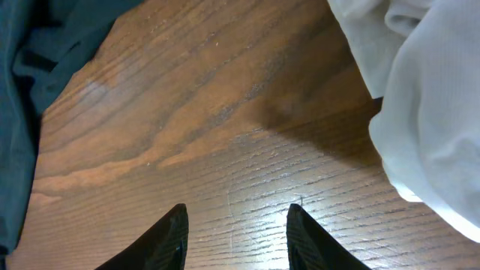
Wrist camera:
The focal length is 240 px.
Sideways and up-down adjustment to point the claw at the dark cloth at pixel (54, 30)? Give it in centimetres.
left: 15.3 and up: 6.6

Tell me how much farther the gripper must advance to line up with the dark cloth at pixel (54, 30). Give it in centimetres. Leave out the unit.
14.5

